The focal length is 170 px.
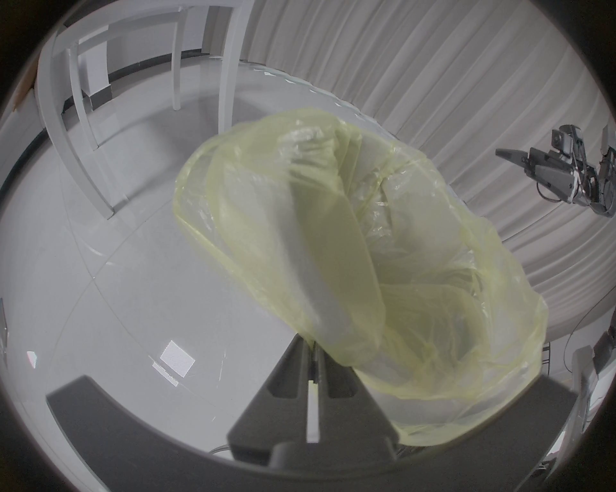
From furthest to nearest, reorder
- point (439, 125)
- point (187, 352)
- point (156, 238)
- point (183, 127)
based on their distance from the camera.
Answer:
point (439, 125), point (183, 127), point (156, 238), point (187, 352)

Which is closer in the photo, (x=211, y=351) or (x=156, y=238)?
(x=211, y=351)

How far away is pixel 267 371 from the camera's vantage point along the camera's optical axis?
0.756 feet

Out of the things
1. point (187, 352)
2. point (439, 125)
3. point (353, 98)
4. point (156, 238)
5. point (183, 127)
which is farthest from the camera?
point (353, 98)

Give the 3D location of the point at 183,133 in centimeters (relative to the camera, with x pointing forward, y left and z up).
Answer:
(36.7, 38.6, 35.4)

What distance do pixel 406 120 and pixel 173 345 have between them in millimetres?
1501

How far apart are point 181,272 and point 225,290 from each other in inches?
3.42

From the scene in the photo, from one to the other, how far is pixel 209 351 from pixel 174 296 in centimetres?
10.7

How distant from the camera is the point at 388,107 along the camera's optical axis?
2.759 feet

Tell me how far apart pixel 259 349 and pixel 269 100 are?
96.8 centimetres

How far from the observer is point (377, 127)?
946mm

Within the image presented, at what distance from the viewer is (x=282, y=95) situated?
0.698 m

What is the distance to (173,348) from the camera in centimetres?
19.0

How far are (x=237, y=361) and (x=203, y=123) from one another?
665 mm

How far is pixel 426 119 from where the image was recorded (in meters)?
0.757

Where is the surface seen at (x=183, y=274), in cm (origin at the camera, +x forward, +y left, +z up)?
(24.4, 21.7, -4.5)

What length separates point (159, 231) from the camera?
25.2 cm

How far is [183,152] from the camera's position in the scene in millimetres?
340

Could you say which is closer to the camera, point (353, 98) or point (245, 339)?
point (245, 339)

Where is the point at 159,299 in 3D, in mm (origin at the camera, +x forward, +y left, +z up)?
(211, 248, -86)

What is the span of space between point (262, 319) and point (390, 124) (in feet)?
4.347

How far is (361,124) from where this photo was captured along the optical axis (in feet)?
2.830
